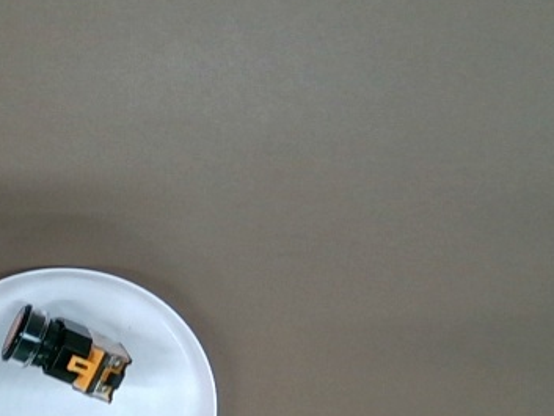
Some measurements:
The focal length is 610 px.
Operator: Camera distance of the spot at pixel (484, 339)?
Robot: 42.5 cm.
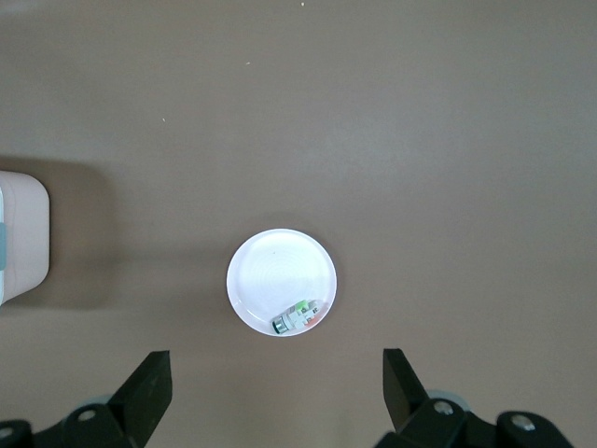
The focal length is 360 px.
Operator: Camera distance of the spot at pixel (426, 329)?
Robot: 62.7 cm.
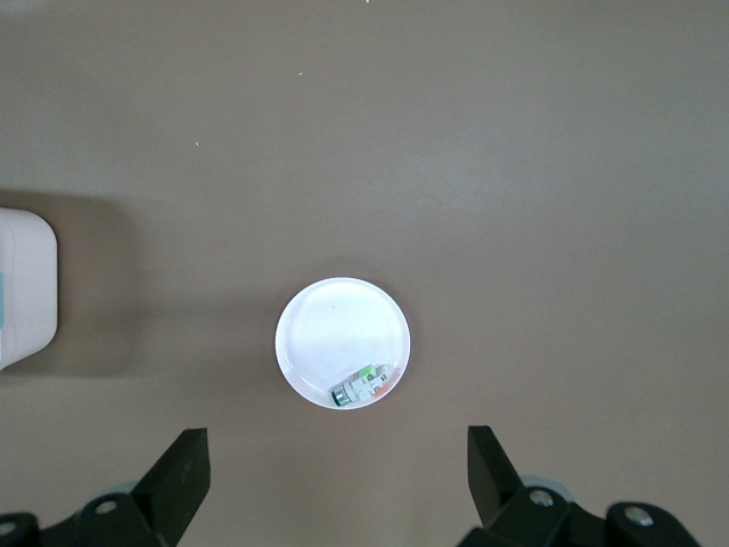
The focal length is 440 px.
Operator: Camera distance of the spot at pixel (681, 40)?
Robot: 57.1 cm.
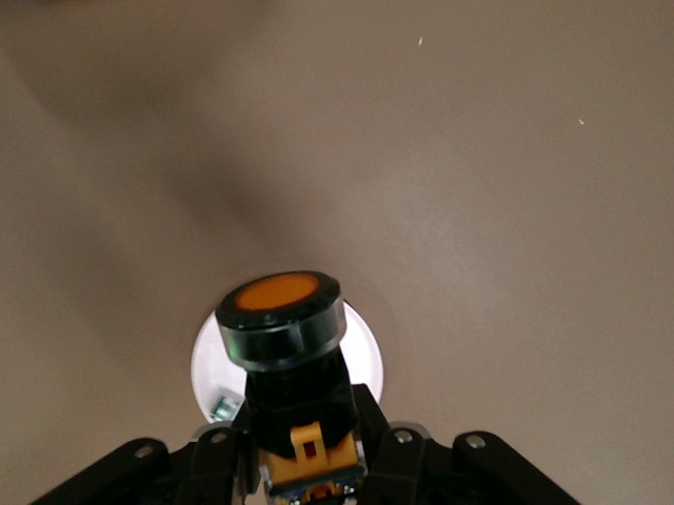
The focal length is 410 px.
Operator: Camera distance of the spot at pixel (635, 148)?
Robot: 37.6 cm.
